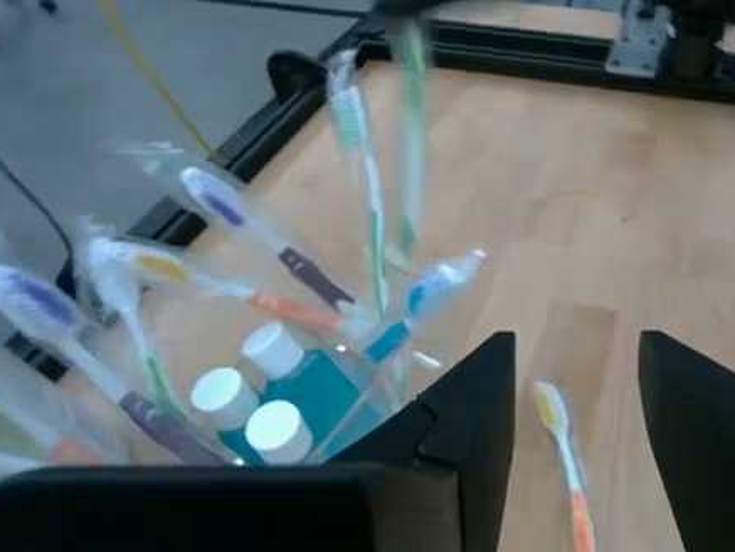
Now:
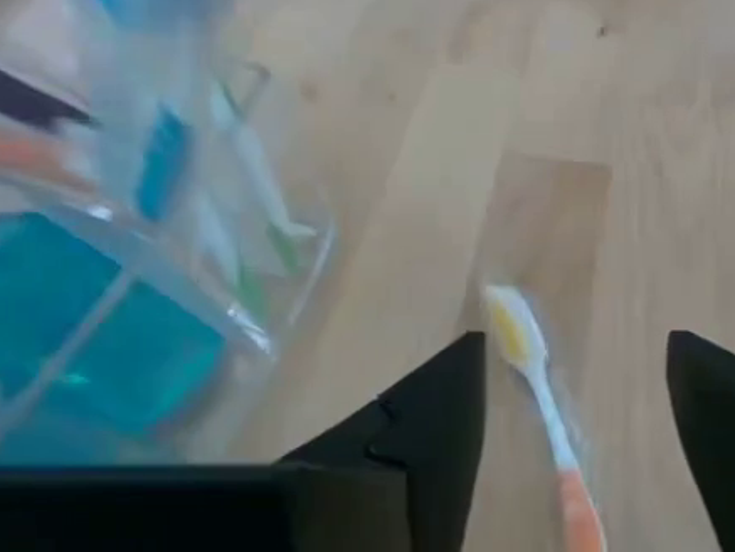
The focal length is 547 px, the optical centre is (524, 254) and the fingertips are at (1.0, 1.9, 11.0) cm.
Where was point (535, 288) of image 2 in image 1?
[565, 386]
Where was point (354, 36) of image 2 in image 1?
[462, 217]
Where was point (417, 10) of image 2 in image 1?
[503, 201]
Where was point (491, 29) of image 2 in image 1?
[550, 216]
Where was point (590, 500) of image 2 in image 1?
[587, 512]
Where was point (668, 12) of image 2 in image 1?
[670, 207]
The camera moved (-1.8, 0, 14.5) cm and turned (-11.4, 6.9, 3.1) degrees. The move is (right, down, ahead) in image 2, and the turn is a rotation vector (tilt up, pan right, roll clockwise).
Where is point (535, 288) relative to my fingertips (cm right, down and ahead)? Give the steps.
In image 1: (565, 386)
Lens distortion: small
Corrected for the turn = (565, 386) rotated by (11.4, -6.9, -3.1) degrees = (503, 274)
Disparity in x = 503 - 535 = -32 px
Pixels from centre = 503 - 524 = -21 px
Depth = (focal length * move right - pixels from centre * move ahead) / disparity = (547 * (-1.8) - (-21) * 14.5) / (-32) = (-984.6 - (-304.5)) / (-32) = -680.1 / (-32) = 21.3 cm
Right of the camera = (x - centre x) * depth / focal length = (535 - 524) * 21.3 / 547 = 0.4 cm
Down from the camera = (y - centre y) * depth / focal length = (288 - 254) * 21.3 / 547 = 1.3 cm
From the fingertips = (right, down, depth) - fingertips = (0.4, 1.3, 21.3) - (1.0, 1.9, 11.0) = (-0.6, -0.6, 10.3) cm
Would the fingertips close on that exact spot? no
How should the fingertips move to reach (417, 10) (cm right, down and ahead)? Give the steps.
In image 1: (503, 201)
Lens distortion: small
Corrected for the turn = (503, 201) rotated by (11.4, -6.9, -3.1) degrees = (428, 89)
Disparity in y = 89 - 10 = 79 px
Pixels from centre = 89 - 254 = -165 px
Depth = (focal length * move down - pixels from centre * move ahead) / disparity = (547 * 0 - (-165) * 14.5) / 79 = (0 - (-2392.5)) / 79 = 2392.5 / 79 = 30.3 cm
Right of the camera = (x - centre x) * depth / focal length = (417 - 524) * 30.3 / 547 = -5.9 cm
Down from the camera = (y - centre y) * depth / focal length = (10 - 254) * 30.3 / 547 = -13.5 cm
From the fingertips = (right, down, depth) - fingertips = (-5.9, -13.5, 30.3) - (1.0, 1.9, 11.0) = (-6.9, -15.4, 19.3) cm
Would the fingertips close on that exact spot? no
